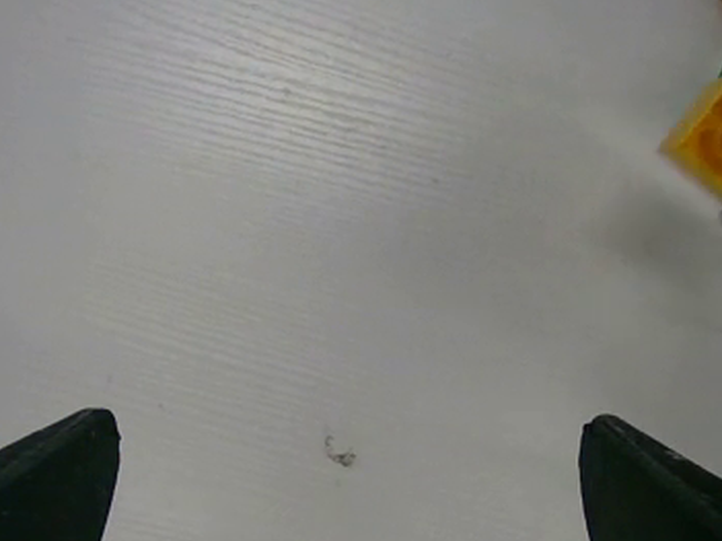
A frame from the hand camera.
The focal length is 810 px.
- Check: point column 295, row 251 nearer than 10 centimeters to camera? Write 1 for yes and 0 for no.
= 0
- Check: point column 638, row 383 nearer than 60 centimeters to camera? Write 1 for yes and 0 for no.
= 1
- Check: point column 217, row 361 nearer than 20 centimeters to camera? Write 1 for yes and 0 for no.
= 0
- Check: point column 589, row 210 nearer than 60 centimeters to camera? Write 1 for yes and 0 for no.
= 1
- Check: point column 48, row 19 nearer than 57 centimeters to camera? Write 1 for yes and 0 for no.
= 1
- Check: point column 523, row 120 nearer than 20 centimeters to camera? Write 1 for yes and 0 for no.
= 0
